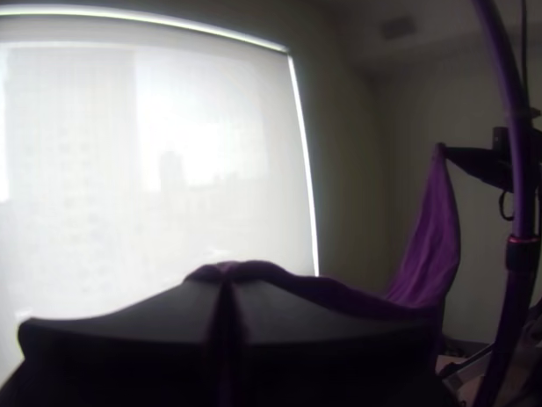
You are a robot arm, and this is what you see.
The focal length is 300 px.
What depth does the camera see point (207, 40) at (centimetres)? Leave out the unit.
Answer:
101.7
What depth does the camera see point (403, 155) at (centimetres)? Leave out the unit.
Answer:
197.4
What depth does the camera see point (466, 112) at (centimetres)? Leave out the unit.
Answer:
159.0
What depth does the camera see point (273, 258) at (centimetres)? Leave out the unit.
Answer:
125.1
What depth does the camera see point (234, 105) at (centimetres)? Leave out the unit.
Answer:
110.6
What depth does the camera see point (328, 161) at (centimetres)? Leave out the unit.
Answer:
156.6
